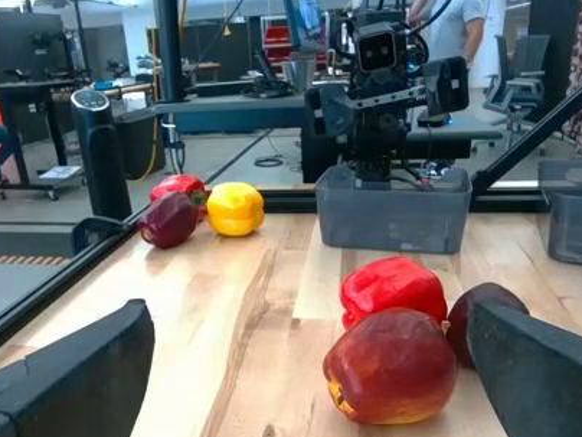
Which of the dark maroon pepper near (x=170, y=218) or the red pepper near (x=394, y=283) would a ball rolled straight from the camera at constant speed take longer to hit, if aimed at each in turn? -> the dark maroon pepper
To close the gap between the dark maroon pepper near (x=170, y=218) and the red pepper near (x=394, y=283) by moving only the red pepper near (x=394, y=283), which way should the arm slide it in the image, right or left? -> left
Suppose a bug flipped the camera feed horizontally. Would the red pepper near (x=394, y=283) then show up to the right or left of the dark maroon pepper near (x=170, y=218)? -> left
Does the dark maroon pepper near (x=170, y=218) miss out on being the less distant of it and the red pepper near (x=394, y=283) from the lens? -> yes
